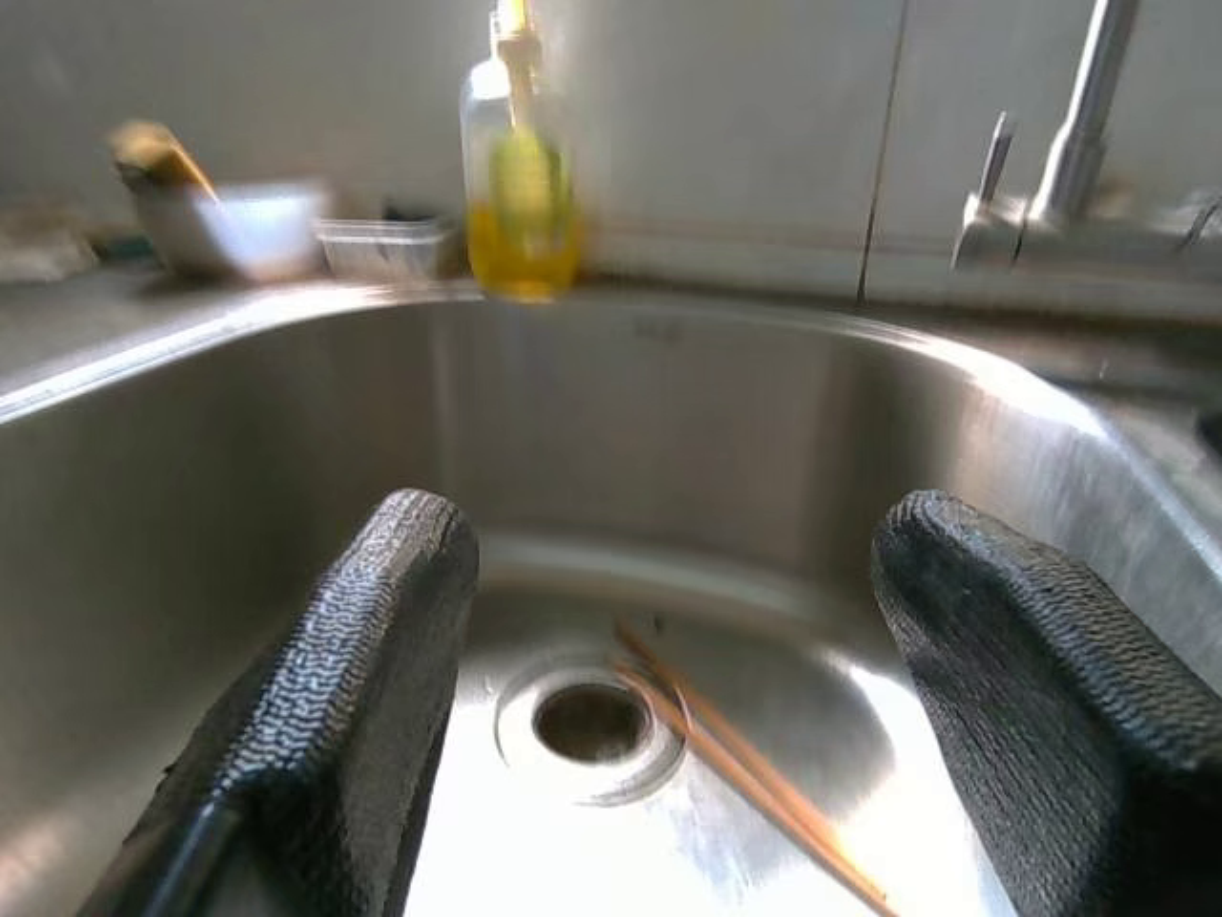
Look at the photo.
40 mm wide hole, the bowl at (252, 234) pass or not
nope
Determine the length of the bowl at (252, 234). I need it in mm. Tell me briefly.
Maybe 105 mm.
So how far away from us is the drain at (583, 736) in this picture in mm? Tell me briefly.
Roughly 420 mm.
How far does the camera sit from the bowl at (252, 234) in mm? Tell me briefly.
Roughly 478 mm.
